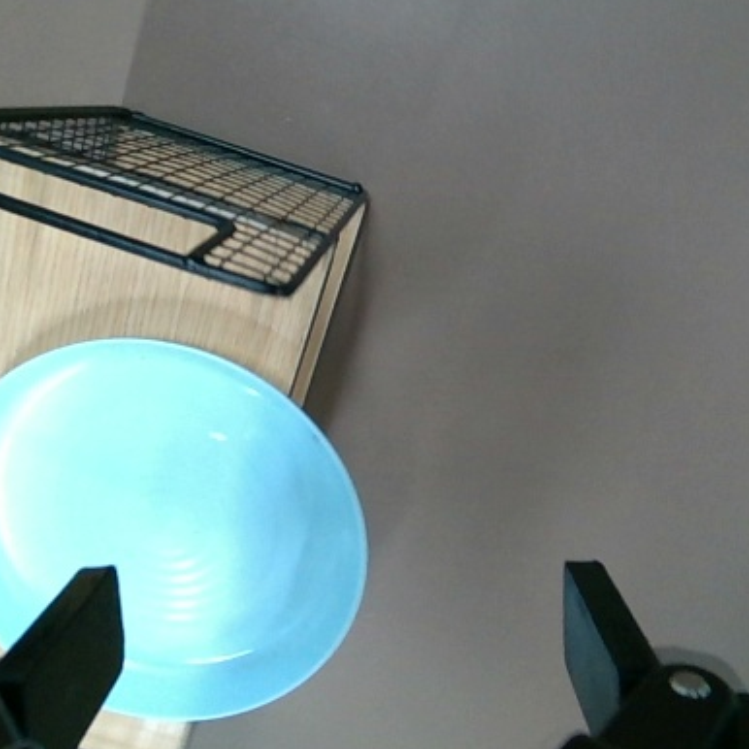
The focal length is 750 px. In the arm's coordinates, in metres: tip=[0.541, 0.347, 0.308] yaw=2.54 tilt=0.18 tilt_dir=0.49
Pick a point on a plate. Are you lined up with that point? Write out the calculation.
Plate: pixel (144, 456)
Spot straight below the gripper: (413, 262)
Gap right in the image ≈ -0.107 m
Gap up in the image ≈ -0.048 m
Image right, in the arm's axes = (cos(yaw), sin(yaw)) = (cos(2.54), sin(2.54)) = (-0.824, 0.566)
Image up, in the arm's axes = (-sin(yaw), cos(yaw)) = (-0.566, -0.824)
Move = gap right · image right + gap up · image up = -0.107 · (-0.824, 0.566) + (-0.048) · (-0.566, -0.824) = (0.115, -0.021) m
New position = tip + move = (0.541, 0.347) + (0.115, -0.021) = (0.656, 0.326) m
Length of the move = √(0.115² + (-0.021)²) = 0.117 m
Lined up (within 0.02 m)? 0.117 ≥ 0.02, so no
